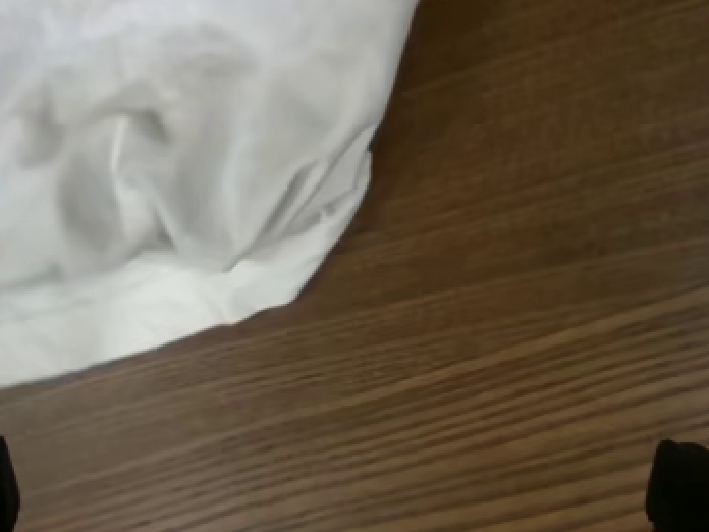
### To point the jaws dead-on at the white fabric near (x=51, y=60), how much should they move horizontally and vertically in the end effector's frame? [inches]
Move 4.1 in left and 1.1 in up.

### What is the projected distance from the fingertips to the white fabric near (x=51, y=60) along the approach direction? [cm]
Approximately 16.1 cm.

